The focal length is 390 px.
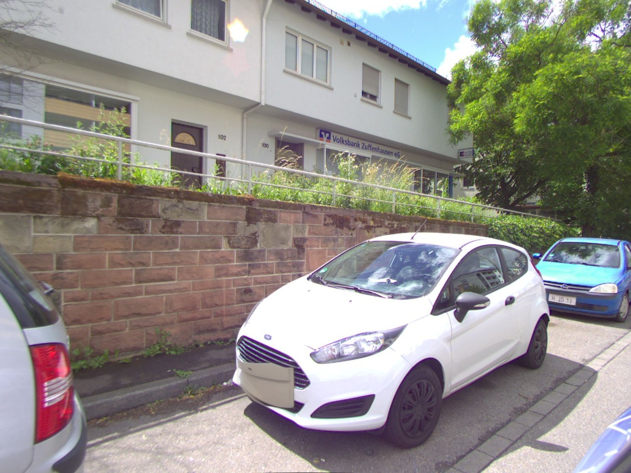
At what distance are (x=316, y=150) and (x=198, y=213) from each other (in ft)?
32.3

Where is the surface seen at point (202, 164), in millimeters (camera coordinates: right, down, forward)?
(-3182, -1937, 10877)

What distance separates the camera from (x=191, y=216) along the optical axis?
420 cm

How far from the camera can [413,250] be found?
480 centimetres

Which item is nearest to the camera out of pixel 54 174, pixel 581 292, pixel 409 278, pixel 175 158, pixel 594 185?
pixel 54 174

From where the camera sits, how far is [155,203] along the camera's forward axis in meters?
3.92

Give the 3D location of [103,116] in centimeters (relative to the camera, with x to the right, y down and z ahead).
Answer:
(-217, -119, 395)

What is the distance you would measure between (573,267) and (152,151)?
9617mm

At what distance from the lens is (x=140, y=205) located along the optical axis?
3.82 m

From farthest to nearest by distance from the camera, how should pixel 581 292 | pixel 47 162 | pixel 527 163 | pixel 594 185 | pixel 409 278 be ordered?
pixel 527 163 → pixel 594 185 → pixel 581 292 → pixel 409 278 → pixel 47 162

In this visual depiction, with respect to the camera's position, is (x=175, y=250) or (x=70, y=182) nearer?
(x=70, y=182)

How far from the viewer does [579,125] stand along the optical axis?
33.6 ft

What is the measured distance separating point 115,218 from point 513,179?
91.9 feet

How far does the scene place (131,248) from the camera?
380 cm

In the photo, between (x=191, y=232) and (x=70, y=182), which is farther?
(x=191, y=232)

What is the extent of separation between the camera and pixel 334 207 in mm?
5641

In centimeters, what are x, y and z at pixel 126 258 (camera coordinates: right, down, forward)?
(-184, 20, 376)

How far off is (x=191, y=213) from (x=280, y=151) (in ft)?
29.4

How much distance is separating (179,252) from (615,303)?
23.6 ft

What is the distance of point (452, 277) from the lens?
4.23 metres

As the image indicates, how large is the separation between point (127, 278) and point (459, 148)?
59.3ft

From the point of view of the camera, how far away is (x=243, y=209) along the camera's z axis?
4.64 meters

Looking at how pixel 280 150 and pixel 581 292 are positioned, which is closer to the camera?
pixel 581 292
